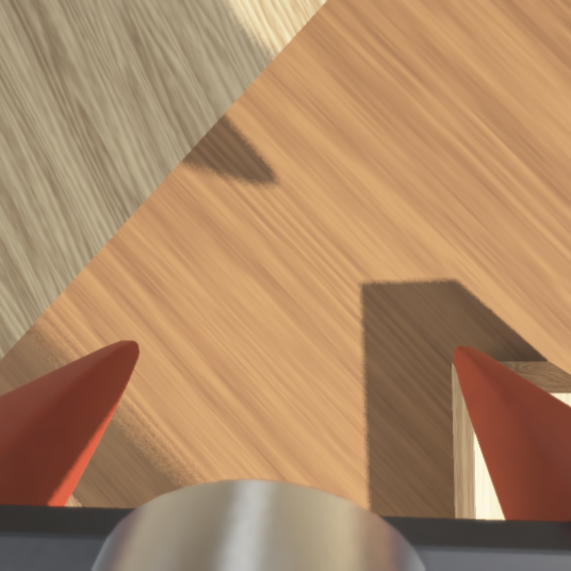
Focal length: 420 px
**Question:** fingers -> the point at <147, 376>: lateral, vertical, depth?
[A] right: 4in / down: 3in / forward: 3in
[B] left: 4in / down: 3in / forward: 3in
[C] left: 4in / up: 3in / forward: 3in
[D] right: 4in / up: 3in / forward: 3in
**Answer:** B

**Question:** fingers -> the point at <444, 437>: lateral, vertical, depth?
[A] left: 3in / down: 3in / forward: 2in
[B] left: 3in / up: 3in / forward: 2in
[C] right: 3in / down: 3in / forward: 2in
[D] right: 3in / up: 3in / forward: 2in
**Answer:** C

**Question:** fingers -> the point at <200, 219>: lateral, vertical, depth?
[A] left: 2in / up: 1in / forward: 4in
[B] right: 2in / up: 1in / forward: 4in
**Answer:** A

